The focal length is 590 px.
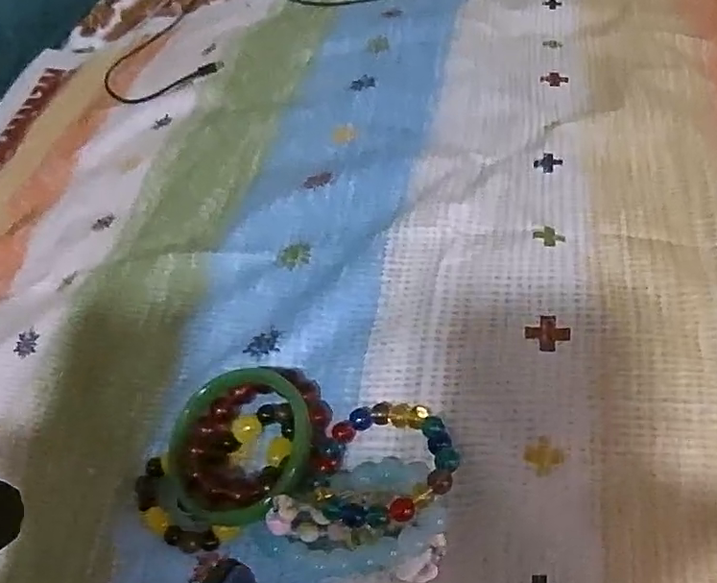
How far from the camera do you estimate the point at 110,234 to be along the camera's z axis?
41.3cm

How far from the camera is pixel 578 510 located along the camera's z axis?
0.20 m

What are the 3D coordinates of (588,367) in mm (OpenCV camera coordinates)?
(97, 31, 235)

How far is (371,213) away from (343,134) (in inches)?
3.59

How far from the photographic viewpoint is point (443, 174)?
0.34m

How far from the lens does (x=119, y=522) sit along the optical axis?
26.0cm

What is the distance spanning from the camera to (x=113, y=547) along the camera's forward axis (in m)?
0.25

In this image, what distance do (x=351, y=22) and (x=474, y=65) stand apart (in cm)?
16.1

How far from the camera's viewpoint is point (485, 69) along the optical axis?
41.0 centimetres

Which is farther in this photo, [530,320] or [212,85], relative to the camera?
[212,85]

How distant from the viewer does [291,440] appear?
259mm

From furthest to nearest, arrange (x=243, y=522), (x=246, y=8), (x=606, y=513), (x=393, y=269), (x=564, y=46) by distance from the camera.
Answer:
1. (x=246, y=8)
2. (x=564, y=46)
3. (x=393, y=269)
4. (x=243, y=522)
5. (x=606, y=513)

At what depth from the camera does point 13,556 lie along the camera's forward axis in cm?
26.3

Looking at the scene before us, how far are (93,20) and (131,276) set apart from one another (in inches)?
25.54

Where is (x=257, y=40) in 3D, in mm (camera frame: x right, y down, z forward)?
(-110, -249, 546)

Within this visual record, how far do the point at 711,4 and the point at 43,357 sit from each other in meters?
0.60

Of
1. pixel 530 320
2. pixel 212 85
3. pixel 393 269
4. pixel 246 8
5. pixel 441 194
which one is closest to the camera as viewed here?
pixel 530 320

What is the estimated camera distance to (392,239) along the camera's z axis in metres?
0.32

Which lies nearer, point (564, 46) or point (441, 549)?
point (441, 549)

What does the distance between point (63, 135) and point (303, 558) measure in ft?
1.75

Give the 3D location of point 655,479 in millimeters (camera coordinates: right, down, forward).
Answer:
(113, 71, 198)

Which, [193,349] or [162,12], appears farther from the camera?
[162,12]
